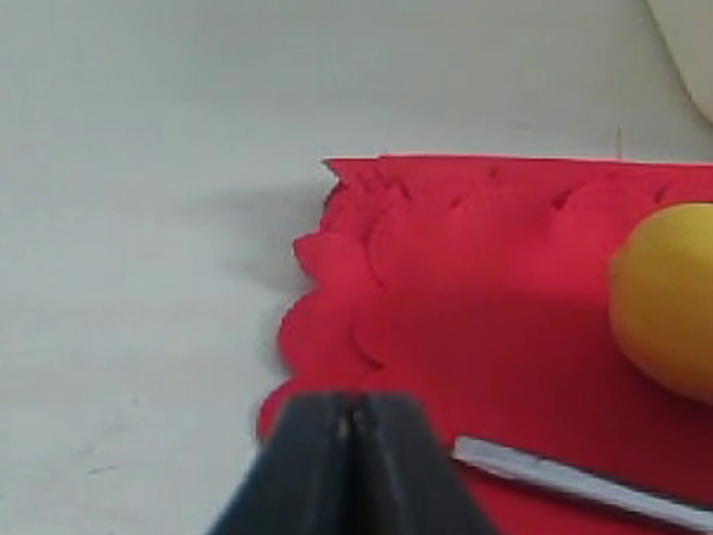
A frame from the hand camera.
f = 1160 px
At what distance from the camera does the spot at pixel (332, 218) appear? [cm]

43 cm

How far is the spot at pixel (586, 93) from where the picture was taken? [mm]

509 mm

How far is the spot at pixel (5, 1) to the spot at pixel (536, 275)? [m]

0.32 m

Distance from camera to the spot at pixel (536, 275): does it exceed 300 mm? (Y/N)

Y

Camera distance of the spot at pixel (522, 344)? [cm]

38 cm

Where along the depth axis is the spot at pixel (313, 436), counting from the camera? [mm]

105 mm

